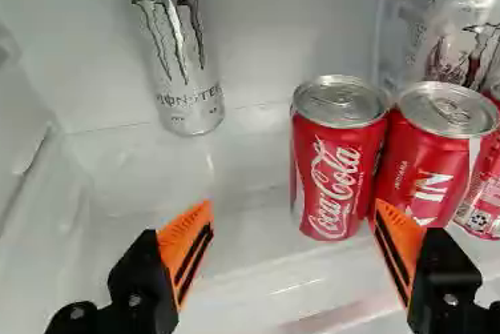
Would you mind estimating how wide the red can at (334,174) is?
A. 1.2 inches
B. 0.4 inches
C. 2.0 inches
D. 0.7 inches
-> C
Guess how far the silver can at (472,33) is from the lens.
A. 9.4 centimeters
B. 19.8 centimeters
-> B
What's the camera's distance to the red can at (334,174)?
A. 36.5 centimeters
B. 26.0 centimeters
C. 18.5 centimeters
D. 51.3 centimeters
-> C
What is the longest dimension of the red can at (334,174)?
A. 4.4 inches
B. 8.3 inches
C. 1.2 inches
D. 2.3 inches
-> A
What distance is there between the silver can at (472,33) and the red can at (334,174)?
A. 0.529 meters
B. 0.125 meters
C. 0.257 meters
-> B
